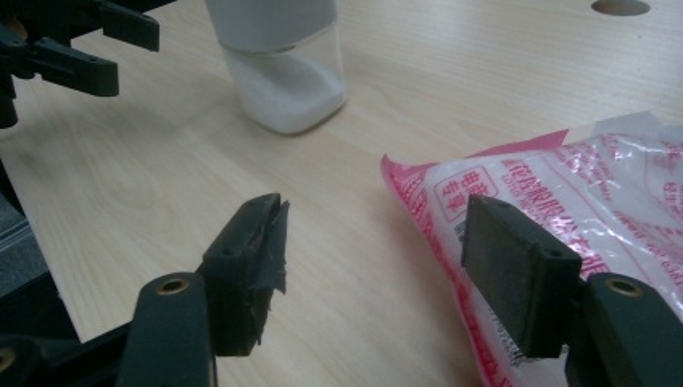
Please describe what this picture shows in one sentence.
The picture shows black gripper jaws above a light wood-grain table that holds a pink-and-white plastic bag and a clear container of white granular material with a grey upper part.
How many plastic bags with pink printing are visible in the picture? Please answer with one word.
One
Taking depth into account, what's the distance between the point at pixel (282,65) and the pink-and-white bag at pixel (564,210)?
18.2cm.
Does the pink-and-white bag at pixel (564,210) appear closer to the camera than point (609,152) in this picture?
Yes.
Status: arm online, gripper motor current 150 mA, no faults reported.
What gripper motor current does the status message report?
The reported gripper motor current is 150 mA.
